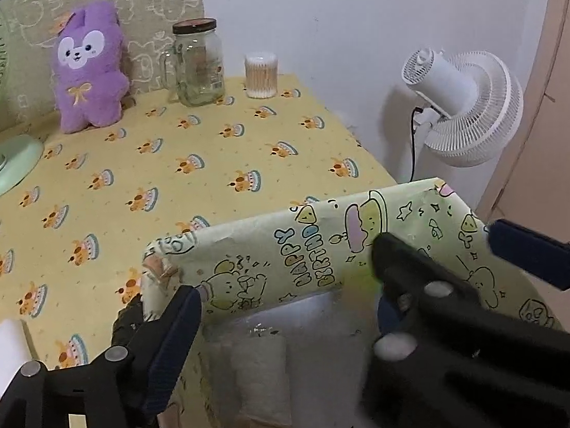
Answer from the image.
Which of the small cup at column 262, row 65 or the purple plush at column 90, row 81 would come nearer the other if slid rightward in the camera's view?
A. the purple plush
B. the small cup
A.
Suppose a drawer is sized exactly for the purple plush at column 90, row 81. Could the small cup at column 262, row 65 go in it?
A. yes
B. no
A.
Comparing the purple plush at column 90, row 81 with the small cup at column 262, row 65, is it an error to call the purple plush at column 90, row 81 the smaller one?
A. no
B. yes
B.
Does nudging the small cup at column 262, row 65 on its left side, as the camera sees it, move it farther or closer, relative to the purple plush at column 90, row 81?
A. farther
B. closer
A.
